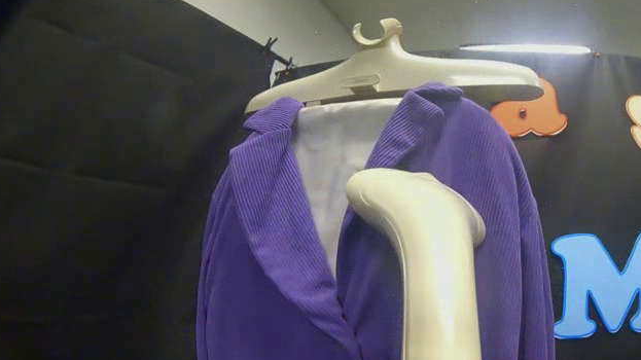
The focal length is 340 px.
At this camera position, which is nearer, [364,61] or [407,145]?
[407,145]

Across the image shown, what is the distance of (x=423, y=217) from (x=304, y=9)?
8.787 feet

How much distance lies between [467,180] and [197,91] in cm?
95.6

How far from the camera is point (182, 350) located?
74.6 cm

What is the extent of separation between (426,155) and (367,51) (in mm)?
227

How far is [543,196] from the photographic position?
698 mm

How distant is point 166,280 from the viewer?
31.28 inches

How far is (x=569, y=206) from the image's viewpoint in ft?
2.15

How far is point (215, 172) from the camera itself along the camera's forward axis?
1013 millimetres

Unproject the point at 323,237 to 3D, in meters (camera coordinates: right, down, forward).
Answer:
(0.002, 0.060, 0.312)

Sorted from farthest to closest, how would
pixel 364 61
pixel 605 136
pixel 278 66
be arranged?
pixel 278 66 > pixel 605 136 > pixel 364 61

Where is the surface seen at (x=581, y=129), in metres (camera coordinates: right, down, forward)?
(0.689, -0.191, 0.713)

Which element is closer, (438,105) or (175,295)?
(438,105)

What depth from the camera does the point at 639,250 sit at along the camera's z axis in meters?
0.51

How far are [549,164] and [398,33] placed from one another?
60.4cm

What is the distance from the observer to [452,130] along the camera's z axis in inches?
11.37

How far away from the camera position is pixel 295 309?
0.903ft

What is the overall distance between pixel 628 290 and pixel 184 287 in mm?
1130

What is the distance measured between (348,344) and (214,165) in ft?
2.88

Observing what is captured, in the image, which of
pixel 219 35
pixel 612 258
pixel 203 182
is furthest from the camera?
pixel 219 35

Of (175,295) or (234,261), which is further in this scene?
(175,295)

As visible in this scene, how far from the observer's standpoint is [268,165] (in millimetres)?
339

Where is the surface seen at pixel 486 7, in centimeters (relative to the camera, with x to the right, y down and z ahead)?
(118.7, -172.2, 224.1)
